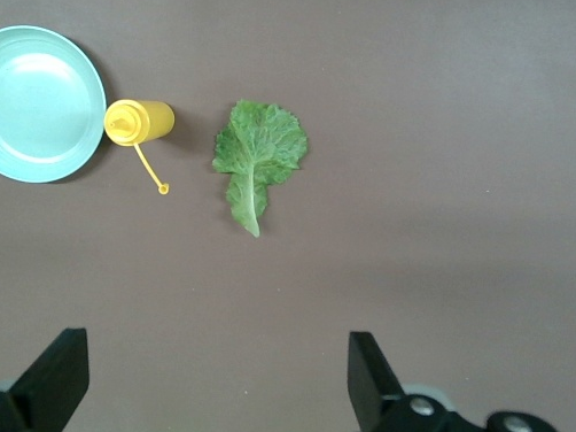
Q1. If the goal is clearance from the green lettuce leaf, is the correct sideways move for the gripper right or left?
A1. Left

Q2. What should the robot do to move the green lettuce leaf at (263, 143) to where the yellow squeeze bottle at (132, 121) is? Give the distances along the camera's left/right, up/down and forward/back. [cm]
A2. 13 centimeters to the left, 1 centimeter up and 14 centimeters back

